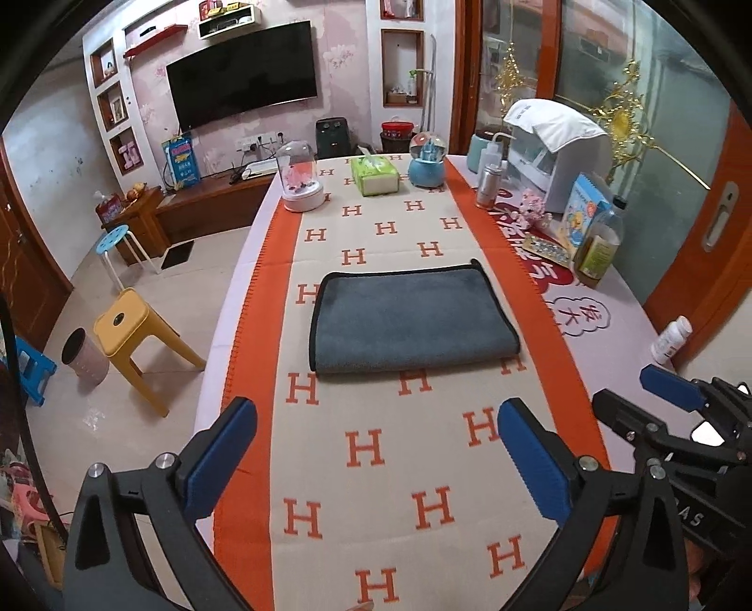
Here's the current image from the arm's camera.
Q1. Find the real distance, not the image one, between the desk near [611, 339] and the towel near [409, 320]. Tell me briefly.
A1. 38.9 cm

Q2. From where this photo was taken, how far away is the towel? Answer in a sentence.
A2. The towel sits about 42.6 cm away.

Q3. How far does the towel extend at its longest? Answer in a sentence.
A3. It comes to about 29.6 cm.

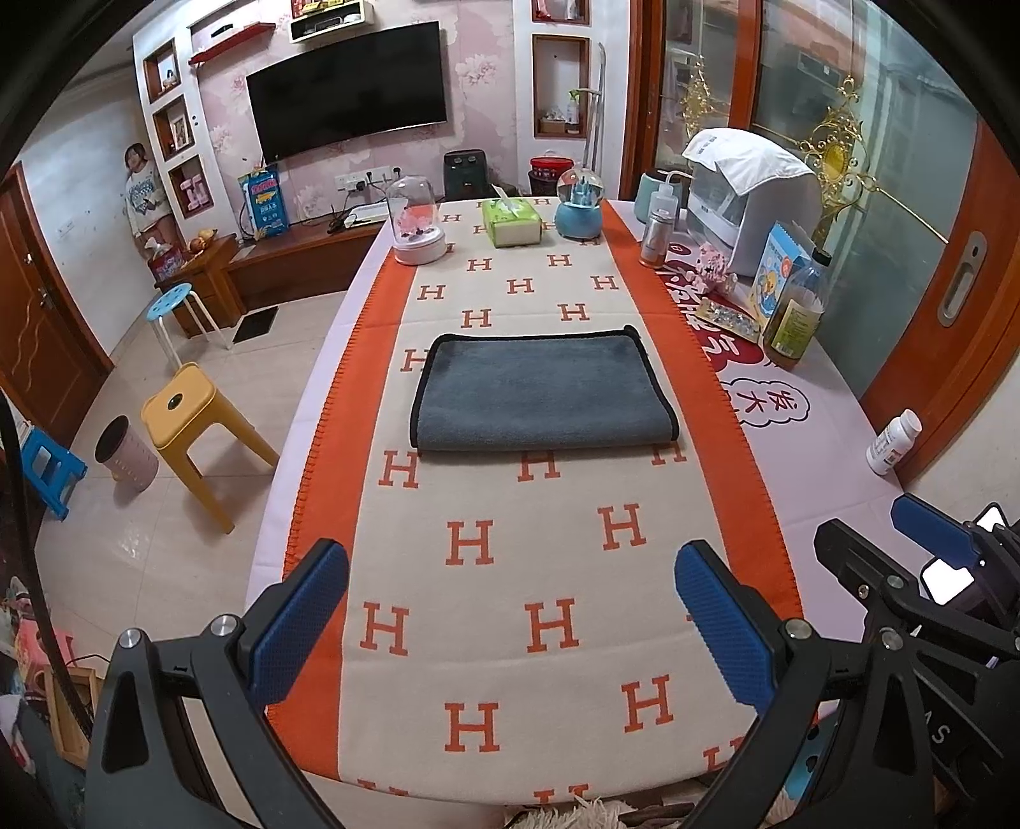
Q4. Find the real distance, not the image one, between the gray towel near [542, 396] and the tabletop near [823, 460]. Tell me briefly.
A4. 39.6 cm

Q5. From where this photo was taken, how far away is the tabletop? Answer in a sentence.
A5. The tabletop sits about 40.2 cm away.

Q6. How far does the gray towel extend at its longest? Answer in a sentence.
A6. It comes to about 29.6 cm.

